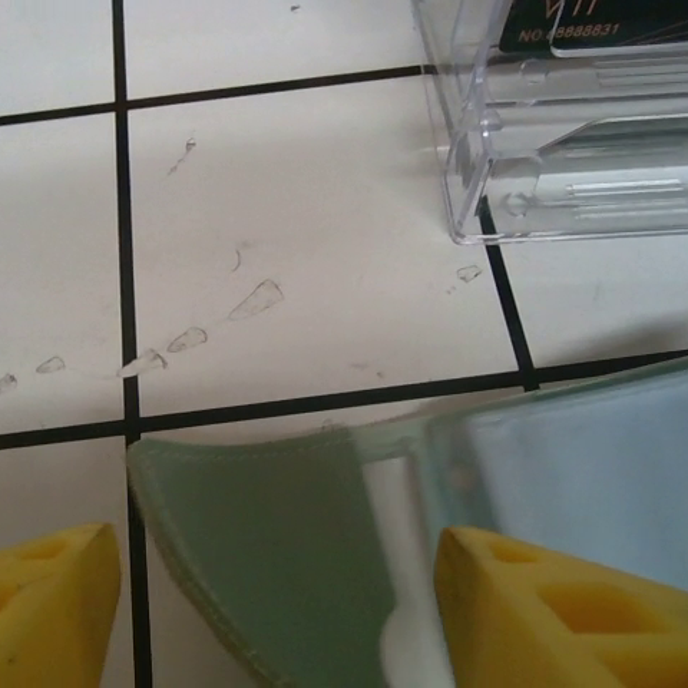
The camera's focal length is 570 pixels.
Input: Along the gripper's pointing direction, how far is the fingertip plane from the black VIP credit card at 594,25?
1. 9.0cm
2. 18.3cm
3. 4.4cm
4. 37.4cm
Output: 1
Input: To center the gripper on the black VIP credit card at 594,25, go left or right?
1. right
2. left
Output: 1
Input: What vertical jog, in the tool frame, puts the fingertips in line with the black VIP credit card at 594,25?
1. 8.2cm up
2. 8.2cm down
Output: 1
